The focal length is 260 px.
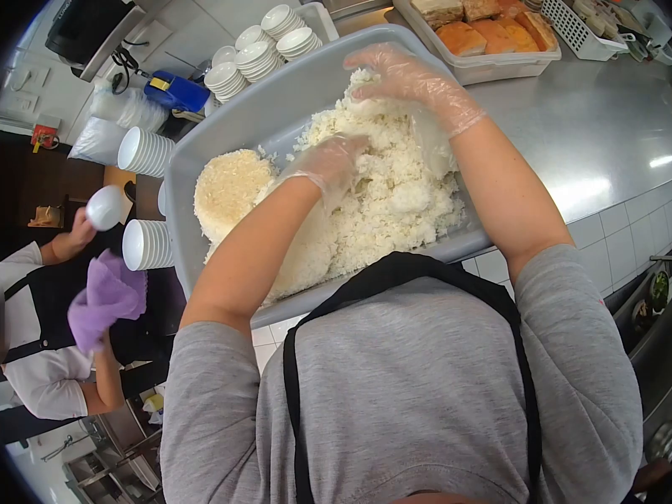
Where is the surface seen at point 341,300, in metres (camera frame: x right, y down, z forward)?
(0.005, 0.045, 0.240)

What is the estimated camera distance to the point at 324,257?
0.39 m

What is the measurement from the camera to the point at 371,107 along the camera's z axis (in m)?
0.36

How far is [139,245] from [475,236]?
579 mm

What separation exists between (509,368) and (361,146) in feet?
1.11

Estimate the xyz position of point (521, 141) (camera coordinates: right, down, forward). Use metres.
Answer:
(0.333, -0.204, 0.348)

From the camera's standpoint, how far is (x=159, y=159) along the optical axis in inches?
20.22

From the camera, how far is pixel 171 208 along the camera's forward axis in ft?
1.32

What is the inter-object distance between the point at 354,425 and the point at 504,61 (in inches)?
21.09

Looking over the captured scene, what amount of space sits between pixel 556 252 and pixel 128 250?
2.286 feet

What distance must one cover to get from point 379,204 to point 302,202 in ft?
0.45

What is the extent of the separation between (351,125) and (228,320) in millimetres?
345

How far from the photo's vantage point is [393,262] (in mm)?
250

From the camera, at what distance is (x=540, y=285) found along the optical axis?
16.1 centimetres

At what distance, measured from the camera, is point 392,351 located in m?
0.18

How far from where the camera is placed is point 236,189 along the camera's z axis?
15.76 inches

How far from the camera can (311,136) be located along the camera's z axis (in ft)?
1.41

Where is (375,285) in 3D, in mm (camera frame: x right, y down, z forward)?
(40, 34, 257)
